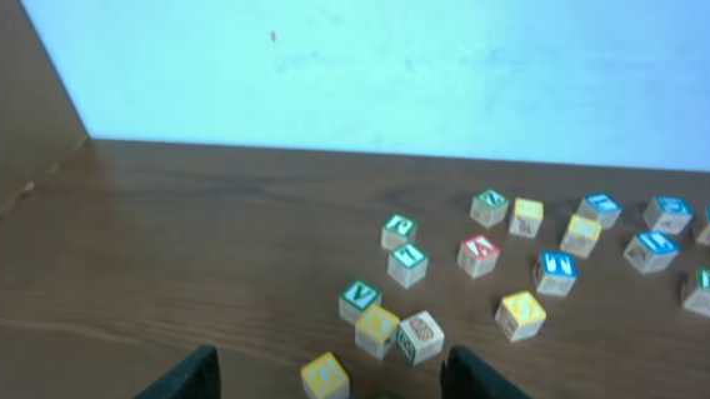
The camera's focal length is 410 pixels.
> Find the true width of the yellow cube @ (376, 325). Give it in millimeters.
38 millimeters
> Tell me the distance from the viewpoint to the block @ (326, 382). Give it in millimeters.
327 millimeters
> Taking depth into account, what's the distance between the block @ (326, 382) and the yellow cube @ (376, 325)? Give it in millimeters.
68 millimeters
